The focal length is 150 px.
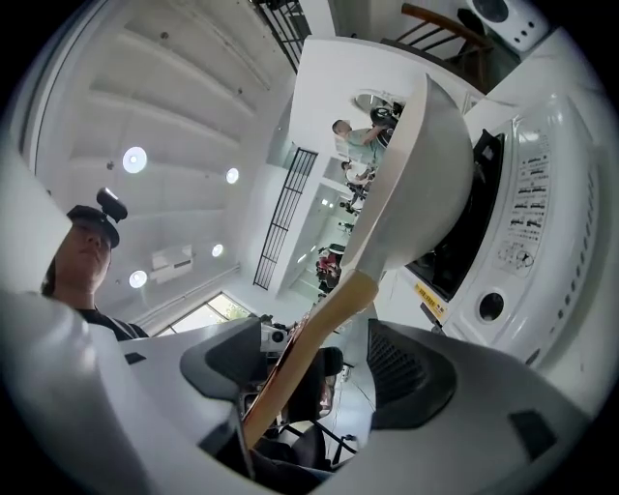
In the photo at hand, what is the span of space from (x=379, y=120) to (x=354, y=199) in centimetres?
303.3

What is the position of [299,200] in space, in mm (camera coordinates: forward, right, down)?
(5096, -402, -1684)

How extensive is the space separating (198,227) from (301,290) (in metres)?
5.426

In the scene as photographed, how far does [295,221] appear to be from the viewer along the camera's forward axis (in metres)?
5.346

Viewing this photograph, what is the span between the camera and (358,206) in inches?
158.51

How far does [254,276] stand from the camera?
6.467 metres

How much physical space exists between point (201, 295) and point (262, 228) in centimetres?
352.3

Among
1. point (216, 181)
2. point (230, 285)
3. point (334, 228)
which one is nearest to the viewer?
point (216, 181)

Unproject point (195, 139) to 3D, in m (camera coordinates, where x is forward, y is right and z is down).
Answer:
(3.162, -3.498, -3.294)

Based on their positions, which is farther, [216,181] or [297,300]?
[297,300]

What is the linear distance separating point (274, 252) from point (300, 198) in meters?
2.440

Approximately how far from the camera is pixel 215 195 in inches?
185.44

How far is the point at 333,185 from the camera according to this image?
4.720 metres

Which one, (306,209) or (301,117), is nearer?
(301,117)

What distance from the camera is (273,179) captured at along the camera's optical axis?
17.007ft

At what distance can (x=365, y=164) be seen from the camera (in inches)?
129.00

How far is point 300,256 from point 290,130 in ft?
16.481

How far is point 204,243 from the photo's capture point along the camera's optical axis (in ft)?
16.366

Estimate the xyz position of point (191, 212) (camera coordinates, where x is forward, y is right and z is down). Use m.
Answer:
(4.021, -3.991, -1.179)

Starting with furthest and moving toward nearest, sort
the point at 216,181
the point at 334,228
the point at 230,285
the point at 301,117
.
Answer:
the point at 334,228 → the point at 230,285 → the point at 216,181 → the point at 301,117

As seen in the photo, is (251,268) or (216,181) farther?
(251,268)

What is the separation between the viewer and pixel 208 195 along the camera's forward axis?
175.18 inches

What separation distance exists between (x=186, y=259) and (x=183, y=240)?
0.936m
